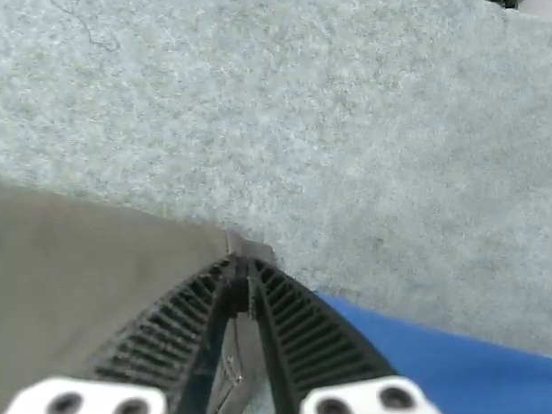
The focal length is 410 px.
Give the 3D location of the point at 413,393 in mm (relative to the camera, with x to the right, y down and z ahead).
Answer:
(25, 34, 76)

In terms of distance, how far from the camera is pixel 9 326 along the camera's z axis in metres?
0.18

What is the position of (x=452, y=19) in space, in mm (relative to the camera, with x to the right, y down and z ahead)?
(102, -109, 238)

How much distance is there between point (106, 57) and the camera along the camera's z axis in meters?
0.21

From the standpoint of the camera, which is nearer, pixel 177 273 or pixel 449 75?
pixel 177 273

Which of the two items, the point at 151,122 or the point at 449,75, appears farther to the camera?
the point at 449,75

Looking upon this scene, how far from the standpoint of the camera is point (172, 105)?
0.21 metres

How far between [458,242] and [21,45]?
9.74 inches

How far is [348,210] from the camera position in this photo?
0.22m

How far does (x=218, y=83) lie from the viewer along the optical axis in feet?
0.70

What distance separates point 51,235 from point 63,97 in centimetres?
6.8

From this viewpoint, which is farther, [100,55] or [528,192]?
[528,192]

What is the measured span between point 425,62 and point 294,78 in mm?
77

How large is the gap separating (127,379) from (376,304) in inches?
6.17

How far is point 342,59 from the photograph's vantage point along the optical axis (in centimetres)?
22.5

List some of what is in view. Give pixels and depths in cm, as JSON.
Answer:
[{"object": "blue cloth", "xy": [455, 371], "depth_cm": 18.6}, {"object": "dark shirt", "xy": [69, 263], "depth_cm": 19.1}]

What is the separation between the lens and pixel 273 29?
221 mm

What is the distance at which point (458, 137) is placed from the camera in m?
0.23
